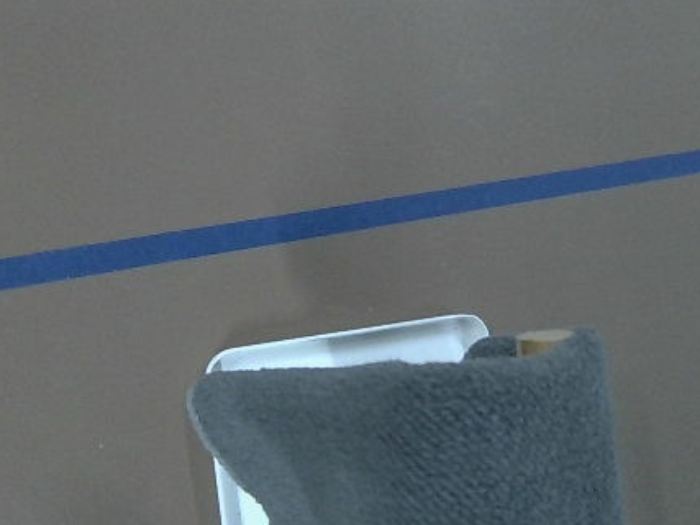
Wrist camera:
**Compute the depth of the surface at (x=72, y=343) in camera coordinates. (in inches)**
10.1 inches

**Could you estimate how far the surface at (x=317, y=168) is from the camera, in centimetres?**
27.9 centimetres

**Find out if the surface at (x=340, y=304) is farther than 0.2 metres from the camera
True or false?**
True

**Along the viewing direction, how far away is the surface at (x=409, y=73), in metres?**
0.289 metres

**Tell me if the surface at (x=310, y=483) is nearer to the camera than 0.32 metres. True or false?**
True

